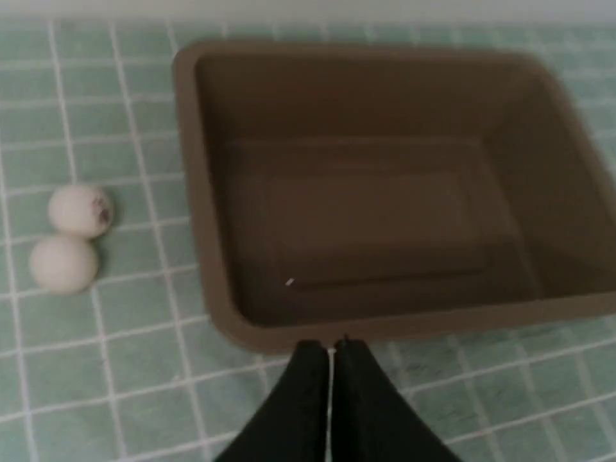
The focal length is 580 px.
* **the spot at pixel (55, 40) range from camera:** 48 cm.
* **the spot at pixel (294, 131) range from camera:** 48 cm.
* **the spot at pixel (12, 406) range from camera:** 35 cm.
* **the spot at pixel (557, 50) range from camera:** 63 cm.
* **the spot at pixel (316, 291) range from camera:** 42 cm.
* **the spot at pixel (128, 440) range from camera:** 35 cm.
